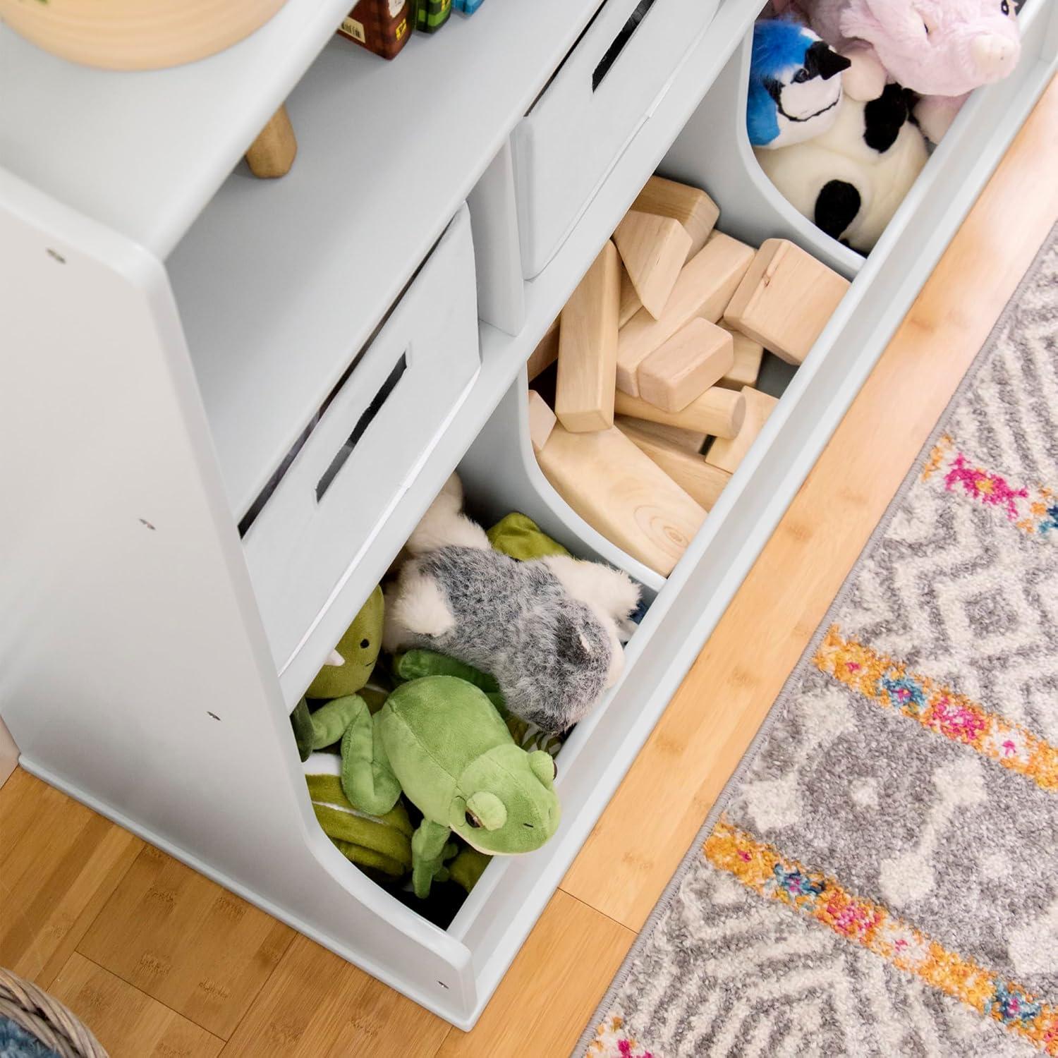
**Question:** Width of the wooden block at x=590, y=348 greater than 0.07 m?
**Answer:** no

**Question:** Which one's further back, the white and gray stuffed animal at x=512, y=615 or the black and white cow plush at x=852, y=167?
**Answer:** black and white cow plush

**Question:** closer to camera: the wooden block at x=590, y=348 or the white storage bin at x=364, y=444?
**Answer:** white storage bin

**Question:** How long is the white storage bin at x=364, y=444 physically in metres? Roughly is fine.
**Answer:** 0.3

